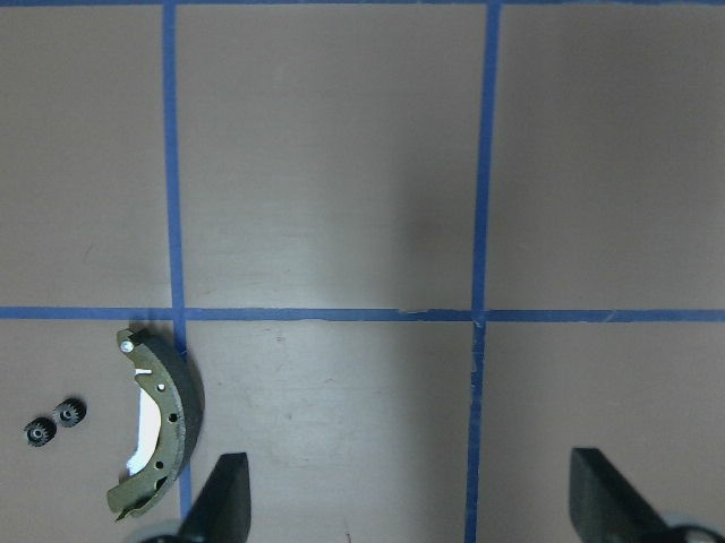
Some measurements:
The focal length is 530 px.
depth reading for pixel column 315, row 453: 439 millimetres
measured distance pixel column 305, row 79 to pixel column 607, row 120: 230 millimetres
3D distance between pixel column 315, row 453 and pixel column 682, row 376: 306 millimetres
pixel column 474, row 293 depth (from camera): 417 millimetres
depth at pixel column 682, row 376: 424 millimetres
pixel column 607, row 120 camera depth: 396 millimetres
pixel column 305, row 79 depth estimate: 396 millimetres
